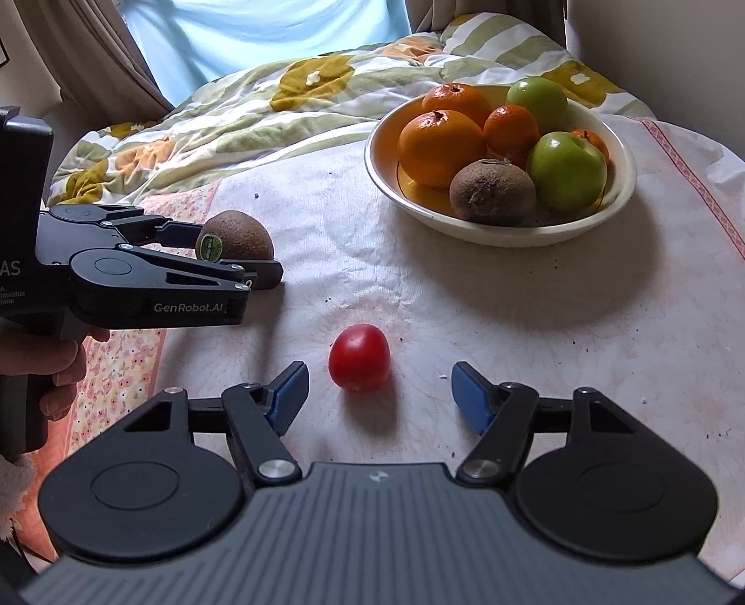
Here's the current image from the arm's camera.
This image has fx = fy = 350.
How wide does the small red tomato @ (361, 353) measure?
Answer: 1.2 inches
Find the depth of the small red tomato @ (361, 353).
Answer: 6.3 inches
